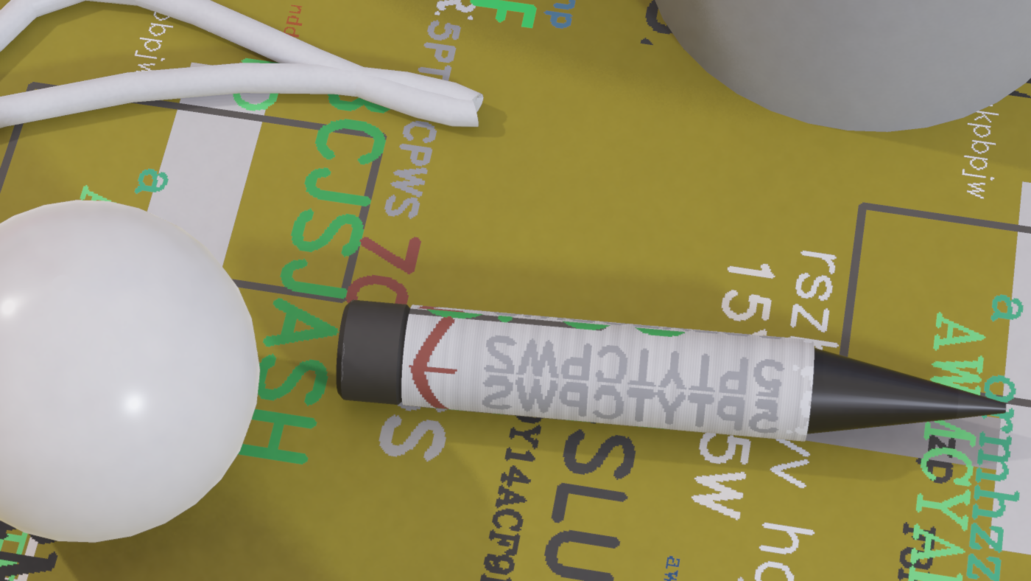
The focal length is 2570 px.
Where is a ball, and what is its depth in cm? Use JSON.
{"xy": [115, 371], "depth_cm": 40.2}
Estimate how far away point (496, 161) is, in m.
0.484
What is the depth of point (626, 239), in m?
0.475
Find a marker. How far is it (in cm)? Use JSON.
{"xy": [627, 374], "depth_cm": 44.1}
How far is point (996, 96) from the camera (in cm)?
48.8
